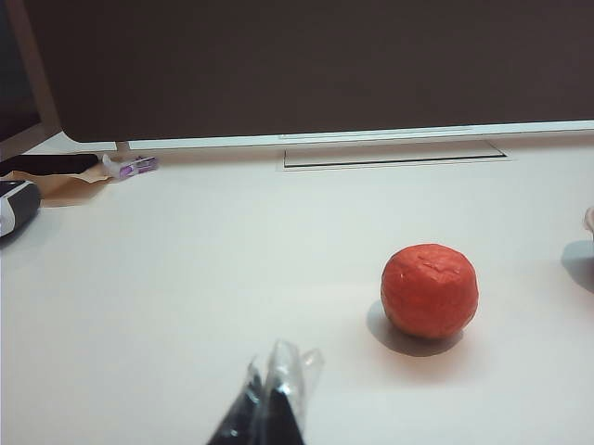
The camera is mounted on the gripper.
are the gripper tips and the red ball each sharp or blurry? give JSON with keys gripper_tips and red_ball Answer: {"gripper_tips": "blurry", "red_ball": "sharp"}
The spot at x=238, y=175 is less than 100 cm from camera, true? Yes or no? Answer: yes
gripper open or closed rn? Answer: It looks closed, with the fingertips together.
Quick one: the spot at x=196, y=223 or the orange near x=429, y=290, which is farther out from the camera? Answer: That would be the spot at x=196, y=223.
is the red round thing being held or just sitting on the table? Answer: It's just sitting on the table.
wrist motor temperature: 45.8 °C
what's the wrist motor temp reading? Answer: 45.8 °C
